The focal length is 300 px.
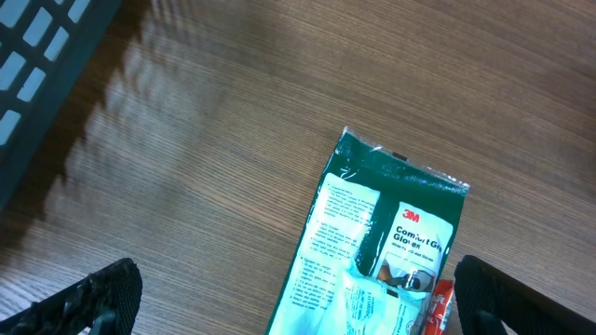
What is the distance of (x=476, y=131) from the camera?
30.8 centimetres

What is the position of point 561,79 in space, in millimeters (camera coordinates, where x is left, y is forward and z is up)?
(-287, 328, 98)

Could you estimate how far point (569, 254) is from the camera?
0.965ft

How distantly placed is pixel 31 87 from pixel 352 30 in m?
0.29

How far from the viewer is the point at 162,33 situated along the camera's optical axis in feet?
0.98

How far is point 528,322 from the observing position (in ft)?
0.19

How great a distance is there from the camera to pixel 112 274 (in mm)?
80

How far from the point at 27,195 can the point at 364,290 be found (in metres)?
0.30

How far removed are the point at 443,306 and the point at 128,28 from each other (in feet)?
1.26

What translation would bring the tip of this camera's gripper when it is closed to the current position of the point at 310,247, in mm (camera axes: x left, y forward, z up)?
(-11, 162, -34)

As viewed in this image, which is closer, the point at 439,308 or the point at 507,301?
the point at 507,301

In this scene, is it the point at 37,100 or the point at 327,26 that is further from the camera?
the point at 327,26

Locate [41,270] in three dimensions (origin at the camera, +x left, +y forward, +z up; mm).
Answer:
(217, 252, -86)

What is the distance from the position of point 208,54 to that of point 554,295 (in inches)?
16.07

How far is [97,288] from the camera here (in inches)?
2.91

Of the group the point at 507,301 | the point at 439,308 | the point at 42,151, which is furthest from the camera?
the point at 42,151

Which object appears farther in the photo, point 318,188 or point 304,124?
point 304,124

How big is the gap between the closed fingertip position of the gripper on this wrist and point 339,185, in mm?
182

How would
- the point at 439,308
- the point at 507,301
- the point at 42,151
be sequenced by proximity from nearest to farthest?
the point at 507,301 → the point at 439,308 → the point at 42,151

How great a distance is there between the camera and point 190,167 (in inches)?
10.91

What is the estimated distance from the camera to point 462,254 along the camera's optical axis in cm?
28.5

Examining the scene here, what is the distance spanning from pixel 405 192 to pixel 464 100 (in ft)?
0.41

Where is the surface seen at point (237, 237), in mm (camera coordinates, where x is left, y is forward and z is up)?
(55, 270, -62)

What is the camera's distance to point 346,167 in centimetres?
27.7

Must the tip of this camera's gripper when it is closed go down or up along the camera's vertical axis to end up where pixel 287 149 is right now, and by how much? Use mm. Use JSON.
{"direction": "up", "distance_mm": 52}

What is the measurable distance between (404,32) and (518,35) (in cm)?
13.2

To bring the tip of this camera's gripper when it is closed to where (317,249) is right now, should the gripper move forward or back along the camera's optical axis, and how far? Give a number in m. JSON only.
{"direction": "forward", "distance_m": 0.162}
